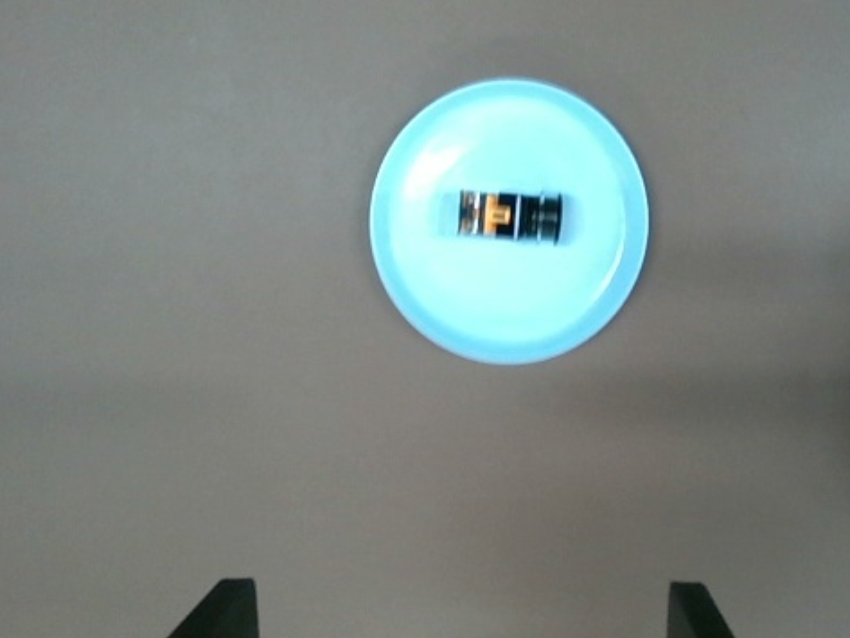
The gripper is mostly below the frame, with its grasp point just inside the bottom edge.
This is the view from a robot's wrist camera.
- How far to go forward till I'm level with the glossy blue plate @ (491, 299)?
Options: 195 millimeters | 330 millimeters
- 330 millimeters
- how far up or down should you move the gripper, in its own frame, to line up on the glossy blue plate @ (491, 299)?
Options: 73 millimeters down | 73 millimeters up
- 73 millimeters up
